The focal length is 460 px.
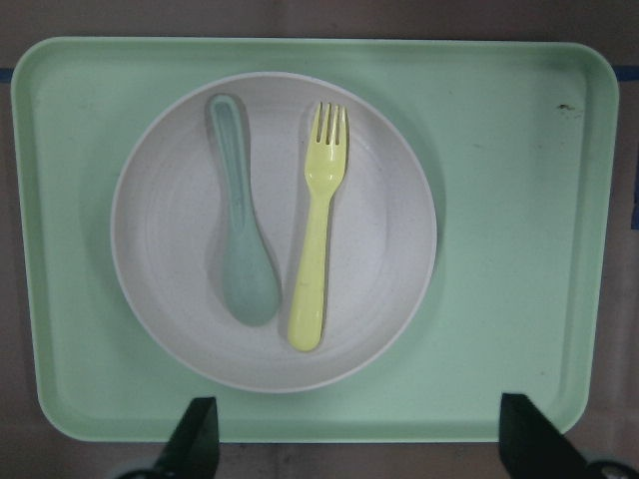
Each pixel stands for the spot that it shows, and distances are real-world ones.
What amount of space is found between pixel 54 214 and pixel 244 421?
6.90 inches

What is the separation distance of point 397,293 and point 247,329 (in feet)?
0.319

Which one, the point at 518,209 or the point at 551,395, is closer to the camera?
the point at 518,209

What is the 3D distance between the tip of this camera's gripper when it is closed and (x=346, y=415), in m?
0.155

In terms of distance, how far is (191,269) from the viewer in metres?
0.282

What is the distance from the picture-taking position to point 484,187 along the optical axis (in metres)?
0.281

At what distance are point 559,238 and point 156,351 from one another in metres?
0.262

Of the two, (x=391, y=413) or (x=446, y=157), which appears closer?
(x=446, y=157)

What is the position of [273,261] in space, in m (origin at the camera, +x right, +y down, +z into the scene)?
(-0.030, 0.014, 0.284)

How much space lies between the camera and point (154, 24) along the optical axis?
0.263 metres

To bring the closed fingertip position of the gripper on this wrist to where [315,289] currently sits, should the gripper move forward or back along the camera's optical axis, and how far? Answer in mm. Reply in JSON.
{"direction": "forward", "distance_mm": 117}

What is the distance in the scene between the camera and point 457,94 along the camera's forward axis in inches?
10.69

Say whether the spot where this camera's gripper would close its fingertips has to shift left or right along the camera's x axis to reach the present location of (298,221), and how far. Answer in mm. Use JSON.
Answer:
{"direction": "left", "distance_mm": 26}

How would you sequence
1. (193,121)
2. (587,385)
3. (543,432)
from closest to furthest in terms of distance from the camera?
1. (543,432)
2. (193,121)
3. (587,385)

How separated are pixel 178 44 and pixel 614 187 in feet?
0.894

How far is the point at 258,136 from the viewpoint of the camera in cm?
26.8

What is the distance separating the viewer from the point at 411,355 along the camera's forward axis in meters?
0.298

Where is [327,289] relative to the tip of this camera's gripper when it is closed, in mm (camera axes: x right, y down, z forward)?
(-8, -26, 129)

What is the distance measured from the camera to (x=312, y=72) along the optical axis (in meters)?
0.267

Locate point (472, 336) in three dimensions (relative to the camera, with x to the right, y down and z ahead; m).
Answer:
(0.097, 0.062, 0.297)

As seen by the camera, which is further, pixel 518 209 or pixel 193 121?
pixel 518 209

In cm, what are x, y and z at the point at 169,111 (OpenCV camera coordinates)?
(-8.0, -6.8, 24.4)

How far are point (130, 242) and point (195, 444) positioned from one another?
0.180m

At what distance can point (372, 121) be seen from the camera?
10.19 inches

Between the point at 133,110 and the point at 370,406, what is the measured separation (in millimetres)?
235

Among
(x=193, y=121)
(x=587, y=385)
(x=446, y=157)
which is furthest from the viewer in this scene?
(x=587, y=385)

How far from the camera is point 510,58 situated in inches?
10.59
